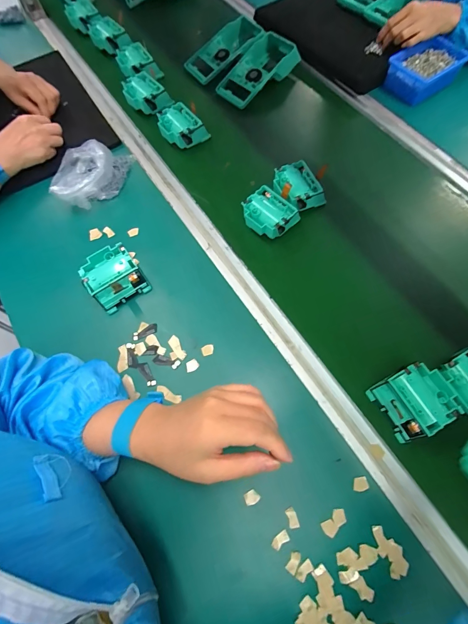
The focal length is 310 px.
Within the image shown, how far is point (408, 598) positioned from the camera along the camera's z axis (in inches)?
12.89

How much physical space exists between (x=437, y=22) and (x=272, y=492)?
0.901 m

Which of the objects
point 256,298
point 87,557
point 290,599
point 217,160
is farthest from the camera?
point 217,160

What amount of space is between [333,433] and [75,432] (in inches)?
11.63

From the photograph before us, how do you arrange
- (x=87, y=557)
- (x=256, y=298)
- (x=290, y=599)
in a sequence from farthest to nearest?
(x=256, y=298) → (x=290, y=599) → (x=87, y=557)

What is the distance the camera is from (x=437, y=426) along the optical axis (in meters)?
0.359

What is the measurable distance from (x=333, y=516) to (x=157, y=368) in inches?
10.93

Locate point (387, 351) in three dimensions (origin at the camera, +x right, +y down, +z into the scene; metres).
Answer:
(0.262, 0.067, 0.528)

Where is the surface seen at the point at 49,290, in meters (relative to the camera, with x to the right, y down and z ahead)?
(-0.328, -0.039, 0.550)

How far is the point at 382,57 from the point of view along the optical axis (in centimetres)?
64.0

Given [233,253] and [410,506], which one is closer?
[410,506]

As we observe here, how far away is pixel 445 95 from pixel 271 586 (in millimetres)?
983

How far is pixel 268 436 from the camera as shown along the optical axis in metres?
0.268

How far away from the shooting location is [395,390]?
1.236 ft

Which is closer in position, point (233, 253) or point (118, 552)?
point (118, 552)

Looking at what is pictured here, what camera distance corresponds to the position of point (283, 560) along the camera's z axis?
0.345 metres

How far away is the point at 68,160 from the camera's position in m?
0.547

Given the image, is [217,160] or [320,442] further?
[217,160]

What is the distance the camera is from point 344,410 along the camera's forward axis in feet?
1.300

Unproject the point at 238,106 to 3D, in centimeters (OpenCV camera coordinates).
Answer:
(0.9, -42.7, 62.7)

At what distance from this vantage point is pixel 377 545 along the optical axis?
13.69 inches

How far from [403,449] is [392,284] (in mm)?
267

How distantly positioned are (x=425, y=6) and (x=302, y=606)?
3.272 feet
